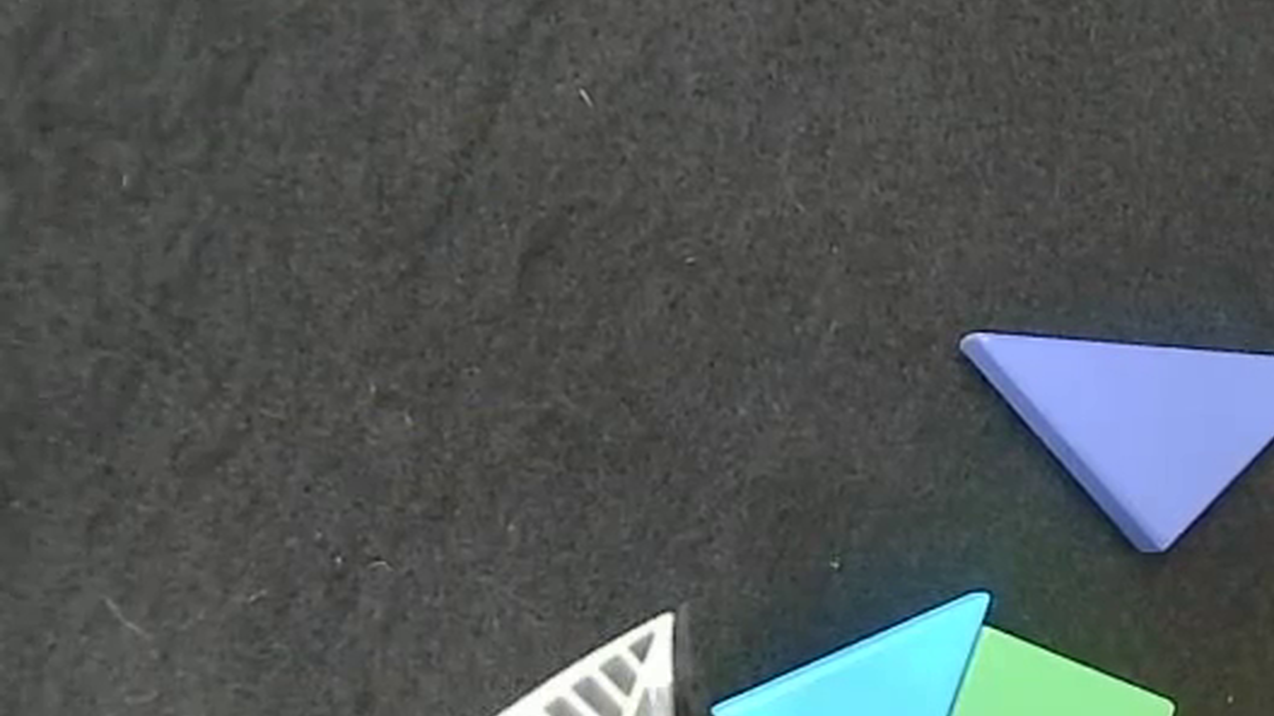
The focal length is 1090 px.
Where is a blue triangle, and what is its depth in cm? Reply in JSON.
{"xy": [1154, 427], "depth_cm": 17.8}
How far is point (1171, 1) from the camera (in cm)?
19.3
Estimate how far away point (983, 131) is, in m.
0.186
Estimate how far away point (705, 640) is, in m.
0.171
